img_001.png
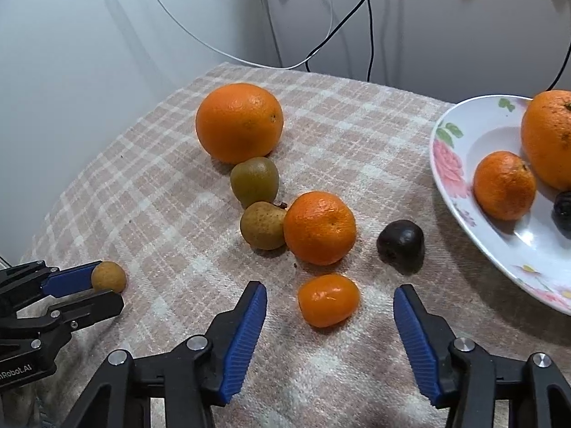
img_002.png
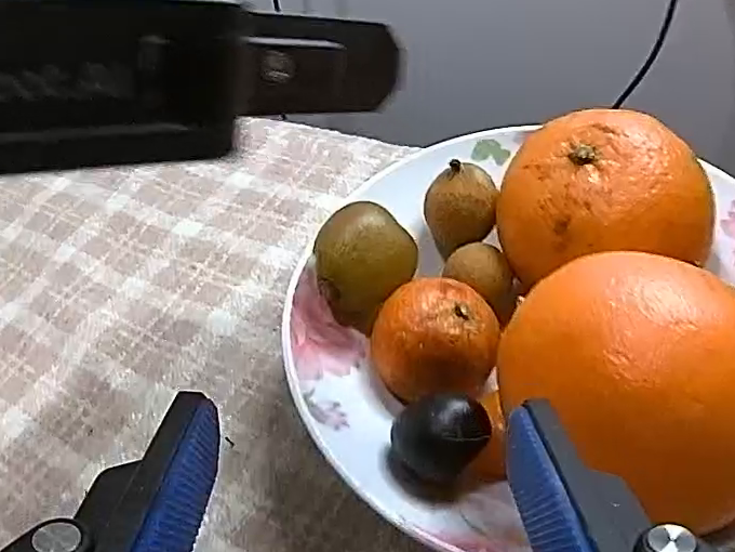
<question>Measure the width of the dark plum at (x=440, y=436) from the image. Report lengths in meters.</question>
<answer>0.021 m</answer>
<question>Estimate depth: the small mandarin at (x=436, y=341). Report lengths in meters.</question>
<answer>0.183 m</answer>
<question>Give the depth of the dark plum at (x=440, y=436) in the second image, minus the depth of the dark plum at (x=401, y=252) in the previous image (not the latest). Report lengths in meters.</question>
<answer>0.029 m</answer>
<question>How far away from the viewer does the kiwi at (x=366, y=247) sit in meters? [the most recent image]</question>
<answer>0.198 m</answer>
